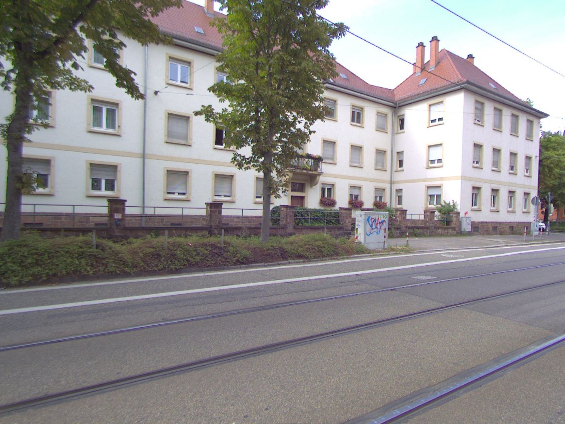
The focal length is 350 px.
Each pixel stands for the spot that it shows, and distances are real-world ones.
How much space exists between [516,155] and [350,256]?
25.2 meters

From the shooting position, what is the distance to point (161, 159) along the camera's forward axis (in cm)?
1907

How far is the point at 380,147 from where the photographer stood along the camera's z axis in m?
28.2

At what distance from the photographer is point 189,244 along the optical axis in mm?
9328

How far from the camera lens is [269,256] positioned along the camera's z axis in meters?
10.3

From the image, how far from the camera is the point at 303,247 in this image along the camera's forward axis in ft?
36.6

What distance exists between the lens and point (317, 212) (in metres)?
17.9

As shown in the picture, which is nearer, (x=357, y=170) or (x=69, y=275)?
(x=69, y=275)

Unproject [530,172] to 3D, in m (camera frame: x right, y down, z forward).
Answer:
(21.94, -3.34, 29.88)

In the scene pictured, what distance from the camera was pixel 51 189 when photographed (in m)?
16.5

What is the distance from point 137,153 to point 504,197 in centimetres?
2702

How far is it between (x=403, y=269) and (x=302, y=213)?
29.5 ft

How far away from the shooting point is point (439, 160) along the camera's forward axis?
25.3 m

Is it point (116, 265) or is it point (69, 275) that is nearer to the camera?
point (69, 275)

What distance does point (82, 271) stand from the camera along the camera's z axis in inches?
300

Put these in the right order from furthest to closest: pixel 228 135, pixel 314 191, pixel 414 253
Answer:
1. pixel 314 191
2. pixel 414 253
3. pixel 228 135

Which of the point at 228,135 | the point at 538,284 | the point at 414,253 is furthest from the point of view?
the point at 414,253

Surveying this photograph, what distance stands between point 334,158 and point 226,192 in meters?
8.69

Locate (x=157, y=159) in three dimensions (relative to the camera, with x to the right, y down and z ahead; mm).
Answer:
(-6679, -2681, 18924)

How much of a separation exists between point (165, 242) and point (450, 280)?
22.8 feet

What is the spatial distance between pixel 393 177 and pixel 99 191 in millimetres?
21465

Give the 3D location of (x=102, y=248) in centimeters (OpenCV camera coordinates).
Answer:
(-417, 83, 824)

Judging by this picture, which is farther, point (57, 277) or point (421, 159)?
point (421, 159)
